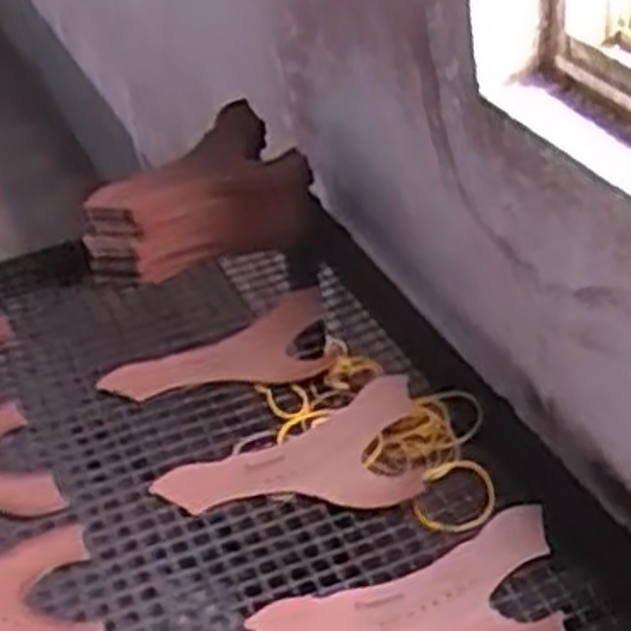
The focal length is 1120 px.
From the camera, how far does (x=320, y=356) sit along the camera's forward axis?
3.301ft

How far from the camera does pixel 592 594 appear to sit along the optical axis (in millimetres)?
755

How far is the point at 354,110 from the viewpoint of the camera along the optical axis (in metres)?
1.17

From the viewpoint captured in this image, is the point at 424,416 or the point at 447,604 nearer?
the point at 447,604

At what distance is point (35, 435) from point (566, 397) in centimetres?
44.2

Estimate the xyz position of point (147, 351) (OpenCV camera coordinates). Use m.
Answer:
(-0.153, 0.034, 1.039)

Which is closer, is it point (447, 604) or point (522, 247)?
point (447, 604)

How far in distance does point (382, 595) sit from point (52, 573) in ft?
0.79

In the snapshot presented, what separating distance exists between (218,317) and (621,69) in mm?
462

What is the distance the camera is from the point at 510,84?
864 millimetres

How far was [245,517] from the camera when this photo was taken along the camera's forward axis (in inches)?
33.82

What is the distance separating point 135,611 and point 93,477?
0.15 metres

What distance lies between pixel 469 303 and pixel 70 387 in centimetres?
35.7

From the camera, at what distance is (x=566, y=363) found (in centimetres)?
86.7

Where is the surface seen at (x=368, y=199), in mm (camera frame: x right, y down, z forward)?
(57, -124, 1205)

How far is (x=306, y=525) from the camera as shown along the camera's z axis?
852mm

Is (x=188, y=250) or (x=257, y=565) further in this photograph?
(x=188, y=250)

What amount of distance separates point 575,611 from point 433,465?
18.6 cm

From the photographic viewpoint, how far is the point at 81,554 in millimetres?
832

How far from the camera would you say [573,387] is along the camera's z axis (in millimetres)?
862

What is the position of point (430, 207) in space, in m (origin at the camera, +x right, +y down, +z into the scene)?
(0.109, -0.102, 1.063)

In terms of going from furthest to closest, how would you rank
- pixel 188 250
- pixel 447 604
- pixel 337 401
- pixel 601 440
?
pixel 188 250 > pixel 337 401 > pixel 601 440 > pixel 447 604

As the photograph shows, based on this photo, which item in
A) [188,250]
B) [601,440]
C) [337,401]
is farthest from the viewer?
[188,250]
